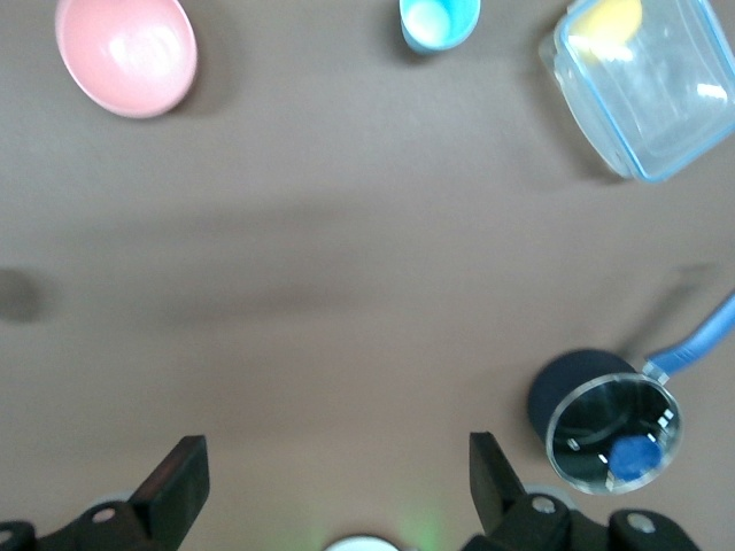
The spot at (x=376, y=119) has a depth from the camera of 522 mm.
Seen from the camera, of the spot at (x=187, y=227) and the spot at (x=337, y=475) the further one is the spot at (x=337, y=475).
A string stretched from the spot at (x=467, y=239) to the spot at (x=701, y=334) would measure 289 mm.
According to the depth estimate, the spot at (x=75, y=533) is 98 mm from the camera.
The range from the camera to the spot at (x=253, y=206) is 546 mm.
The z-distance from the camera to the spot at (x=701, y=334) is 510 mm.
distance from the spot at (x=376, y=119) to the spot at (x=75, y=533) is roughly 494 mm
